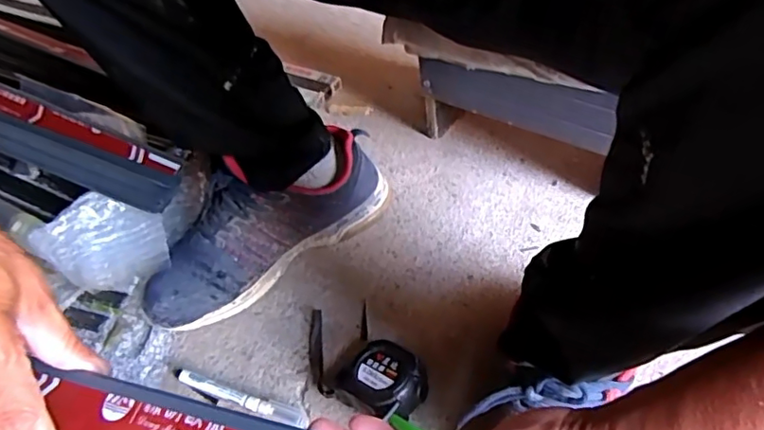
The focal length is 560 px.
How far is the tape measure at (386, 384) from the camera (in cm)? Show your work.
Endpoints: (331, 380), (427, 380)
Actual size ≈ 8.2 cm
Size in the image = 427 - 331 = 96 px
Distance from the camera = focal length × actual size / size in the image = 560 × 8.2 / 96 = 47.8 cm
